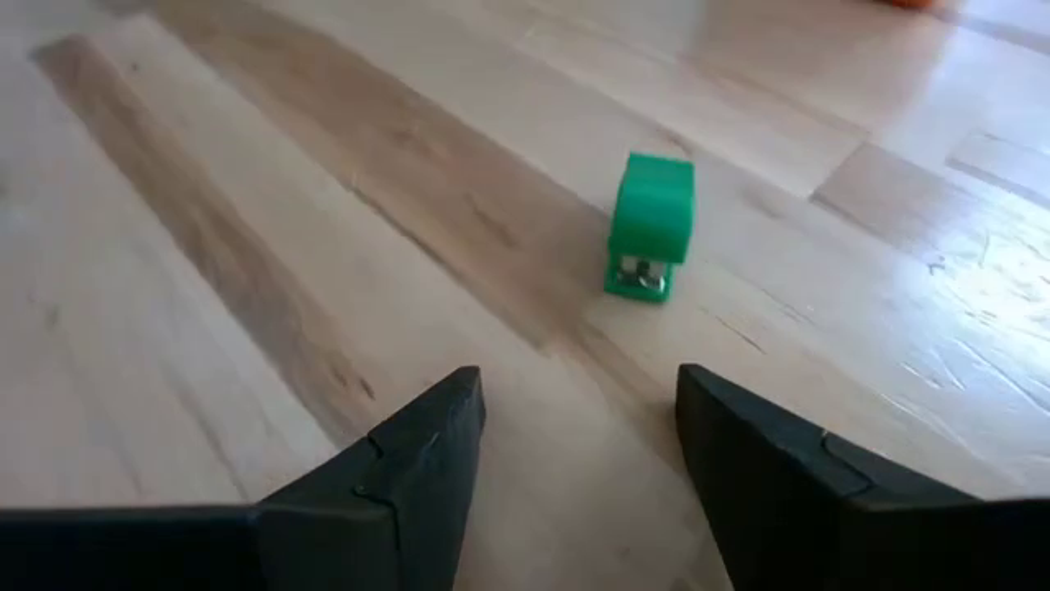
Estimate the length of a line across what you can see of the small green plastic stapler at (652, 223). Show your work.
Real size ≈ 3.0 cm
Opposite edges: (638, 301), (664, 157)
Apparent size = sqrt((664 - 638)^2 + (301 - 157)^2) = 146 px
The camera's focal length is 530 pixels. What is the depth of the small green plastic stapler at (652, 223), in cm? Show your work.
Distance = focal length * real size / apparent size = 530 * 3.0 / 146 = 10.9 cm
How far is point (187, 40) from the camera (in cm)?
16.5
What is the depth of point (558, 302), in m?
0.110
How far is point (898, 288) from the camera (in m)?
0.112
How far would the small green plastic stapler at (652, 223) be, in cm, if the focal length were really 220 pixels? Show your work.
Distance = focal length * real size / apparent size = 220 * 3.0 / 146 = 4.5 cm
